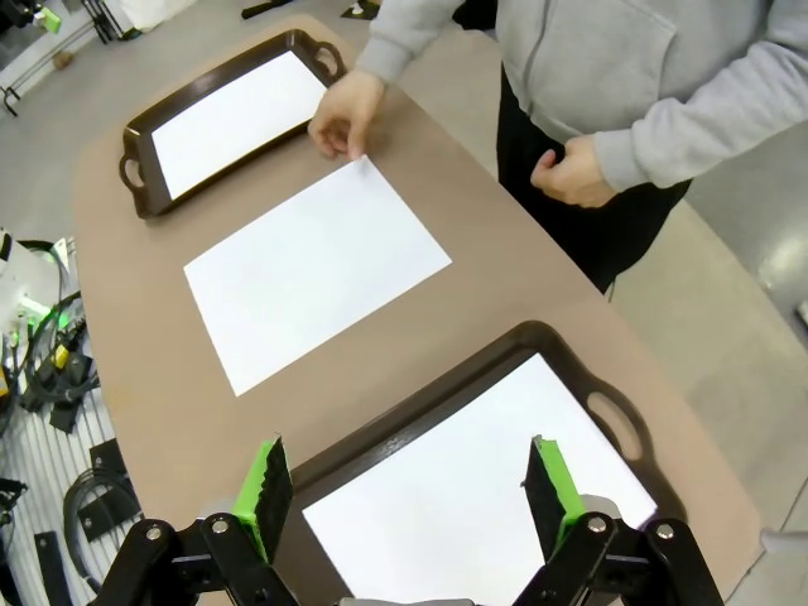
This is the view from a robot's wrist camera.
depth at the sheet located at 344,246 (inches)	21.8
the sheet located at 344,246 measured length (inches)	11.6
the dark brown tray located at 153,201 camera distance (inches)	24.6
